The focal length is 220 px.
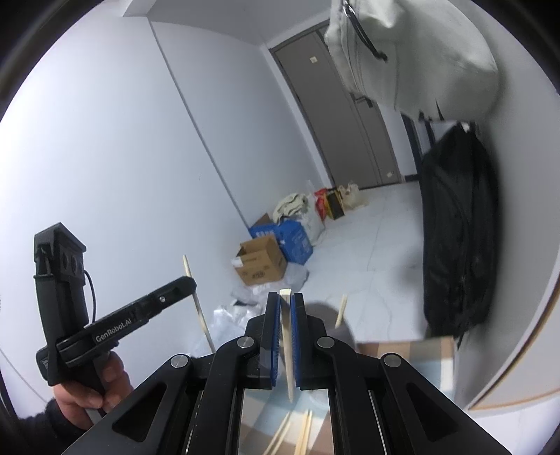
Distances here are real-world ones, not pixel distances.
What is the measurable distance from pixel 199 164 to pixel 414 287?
142.4 centimetres

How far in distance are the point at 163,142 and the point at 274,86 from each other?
64.24 inches

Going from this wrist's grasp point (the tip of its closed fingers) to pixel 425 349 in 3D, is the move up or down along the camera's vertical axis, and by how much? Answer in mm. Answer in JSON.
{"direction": "down", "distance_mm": 162}

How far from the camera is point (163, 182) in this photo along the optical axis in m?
1.015

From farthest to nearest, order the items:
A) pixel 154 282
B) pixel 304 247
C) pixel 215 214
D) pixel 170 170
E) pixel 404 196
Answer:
pixel 404 196, pixel 304 247, pixel 215 214, pixel 170 170, pixel 154 282

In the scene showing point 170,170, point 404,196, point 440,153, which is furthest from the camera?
point 404,196

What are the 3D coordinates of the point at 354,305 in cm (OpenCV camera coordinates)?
(35.1, 32.1, 102.7)

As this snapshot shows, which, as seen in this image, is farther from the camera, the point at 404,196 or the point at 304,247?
the point at 404,196

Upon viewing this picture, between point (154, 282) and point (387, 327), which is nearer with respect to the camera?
point (387, 327)

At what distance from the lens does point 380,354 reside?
1.134 ft

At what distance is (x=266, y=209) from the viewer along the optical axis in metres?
1.700

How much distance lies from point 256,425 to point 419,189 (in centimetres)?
224.3

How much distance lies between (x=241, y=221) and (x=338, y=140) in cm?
157.3

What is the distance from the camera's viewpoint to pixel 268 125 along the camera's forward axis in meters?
1.821

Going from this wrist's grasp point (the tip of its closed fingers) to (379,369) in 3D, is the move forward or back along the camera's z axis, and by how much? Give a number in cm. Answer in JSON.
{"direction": "back", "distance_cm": 6.9}

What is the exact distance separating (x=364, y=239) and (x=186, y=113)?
5.030 ft

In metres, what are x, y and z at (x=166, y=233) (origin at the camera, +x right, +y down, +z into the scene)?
(-0.635, -0.051, 1.021)

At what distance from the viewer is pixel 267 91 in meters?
1.844

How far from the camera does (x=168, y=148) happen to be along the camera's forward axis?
1036mm

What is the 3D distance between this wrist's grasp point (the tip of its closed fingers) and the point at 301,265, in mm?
1306

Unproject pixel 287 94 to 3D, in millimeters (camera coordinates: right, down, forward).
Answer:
(18, -1737, 2086)

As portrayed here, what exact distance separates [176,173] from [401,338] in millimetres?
1416

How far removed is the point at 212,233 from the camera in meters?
1.267

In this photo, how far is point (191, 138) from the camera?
1.165 m

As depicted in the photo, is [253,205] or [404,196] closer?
[253,205]

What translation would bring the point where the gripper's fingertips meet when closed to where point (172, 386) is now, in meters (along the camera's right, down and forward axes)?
(-0.036, 0.008, -0.080)

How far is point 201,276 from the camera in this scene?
1.180 metres
